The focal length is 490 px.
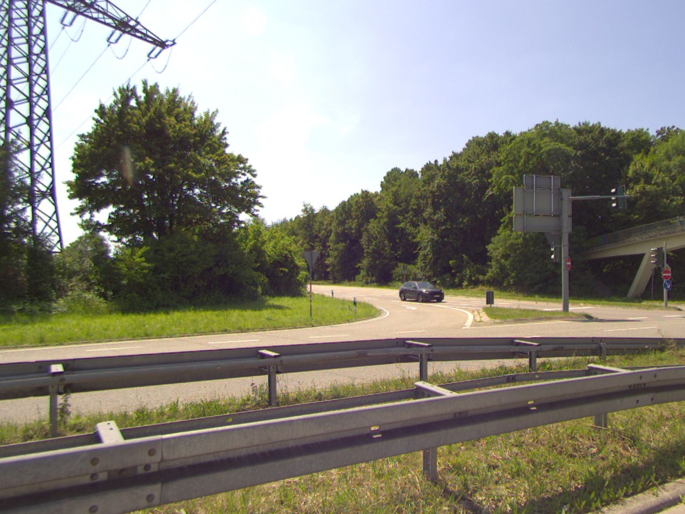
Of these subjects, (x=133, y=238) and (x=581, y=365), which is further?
(x=133, y=238)

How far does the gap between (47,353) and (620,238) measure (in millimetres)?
50439

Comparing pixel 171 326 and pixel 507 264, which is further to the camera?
pixel 507 264

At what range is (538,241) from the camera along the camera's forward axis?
52.2 meters

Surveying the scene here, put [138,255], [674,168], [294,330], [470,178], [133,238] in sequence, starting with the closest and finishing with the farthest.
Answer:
[294,330], [138,255], [133,238], [674,168], [470,178]

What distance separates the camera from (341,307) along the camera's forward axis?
1029 inches

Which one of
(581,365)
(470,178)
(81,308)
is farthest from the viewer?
(470,178)

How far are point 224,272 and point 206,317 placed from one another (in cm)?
774

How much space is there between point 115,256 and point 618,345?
19977mm

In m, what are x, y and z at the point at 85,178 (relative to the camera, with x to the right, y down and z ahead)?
(-13.79, -4.03, 26.78)

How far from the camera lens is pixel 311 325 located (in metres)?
17.1

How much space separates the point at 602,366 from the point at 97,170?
85.2ft

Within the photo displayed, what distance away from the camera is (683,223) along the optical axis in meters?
40.8

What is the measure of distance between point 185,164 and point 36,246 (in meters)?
7.66

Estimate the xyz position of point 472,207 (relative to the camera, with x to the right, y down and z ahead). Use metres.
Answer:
(17.32, -6.35, 65.59)

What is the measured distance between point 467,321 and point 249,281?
49.1ft

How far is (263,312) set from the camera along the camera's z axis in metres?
20.5

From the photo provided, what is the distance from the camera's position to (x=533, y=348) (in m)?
7.04

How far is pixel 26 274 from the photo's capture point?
20.5 meters

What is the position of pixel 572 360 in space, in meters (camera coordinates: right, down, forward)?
(3.62, 1.57, 7.68)

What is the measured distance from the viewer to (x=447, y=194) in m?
65.9

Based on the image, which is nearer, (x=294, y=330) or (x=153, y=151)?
(x=294, y=330)

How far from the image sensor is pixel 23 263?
20.7 m
